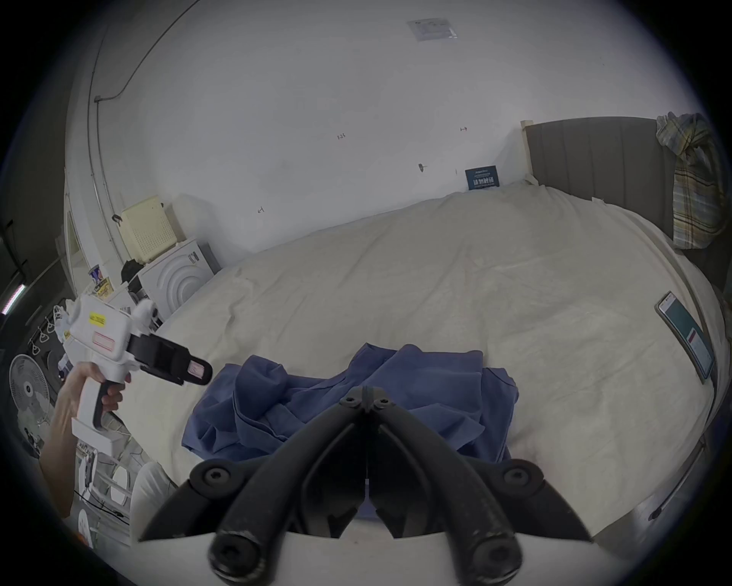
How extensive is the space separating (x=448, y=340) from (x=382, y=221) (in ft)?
2.265

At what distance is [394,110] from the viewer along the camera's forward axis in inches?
31.69

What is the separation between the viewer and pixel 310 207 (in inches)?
45.42

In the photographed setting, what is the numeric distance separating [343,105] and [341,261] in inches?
34.63

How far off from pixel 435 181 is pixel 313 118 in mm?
726

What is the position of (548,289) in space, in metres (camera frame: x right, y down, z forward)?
(0.276, -0.006, 0.251)

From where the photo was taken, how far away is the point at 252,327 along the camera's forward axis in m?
0.453

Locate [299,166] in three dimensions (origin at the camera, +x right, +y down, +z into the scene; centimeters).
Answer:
(-36.5, -69.7, 102.9)

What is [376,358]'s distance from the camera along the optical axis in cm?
25.7

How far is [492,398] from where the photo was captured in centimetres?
14.8

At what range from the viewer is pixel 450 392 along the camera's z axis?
165 millimetres

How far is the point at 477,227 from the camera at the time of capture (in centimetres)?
50.4

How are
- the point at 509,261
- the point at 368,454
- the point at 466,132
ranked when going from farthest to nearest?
the point at 466,132, the point at 509,261, the point at 368,454

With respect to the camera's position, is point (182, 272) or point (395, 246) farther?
point (182, 272)

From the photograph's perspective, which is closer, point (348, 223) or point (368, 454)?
point (368, 454)

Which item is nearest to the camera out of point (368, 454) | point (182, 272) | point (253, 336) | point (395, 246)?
point (368, 454)

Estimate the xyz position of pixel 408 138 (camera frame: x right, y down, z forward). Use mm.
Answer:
(212, -760, 880)

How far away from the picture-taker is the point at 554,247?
12.46 inches

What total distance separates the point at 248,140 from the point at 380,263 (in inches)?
47.41

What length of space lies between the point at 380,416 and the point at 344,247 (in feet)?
2.175

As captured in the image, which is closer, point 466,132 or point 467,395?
point 467,395

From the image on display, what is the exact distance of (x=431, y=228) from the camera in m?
0.603

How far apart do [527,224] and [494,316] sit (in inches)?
13.95
